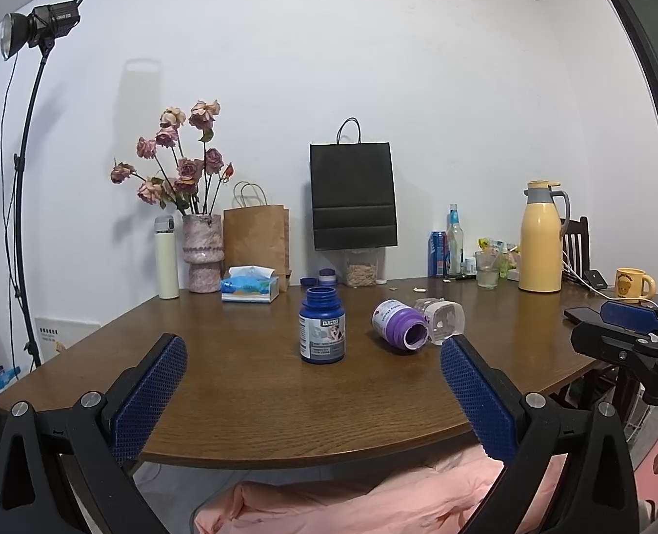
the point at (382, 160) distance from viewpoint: 34 inches
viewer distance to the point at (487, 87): 40 inches
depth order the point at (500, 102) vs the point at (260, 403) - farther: The point at (500, 102)
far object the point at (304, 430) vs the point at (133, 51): The point at (133, 51)
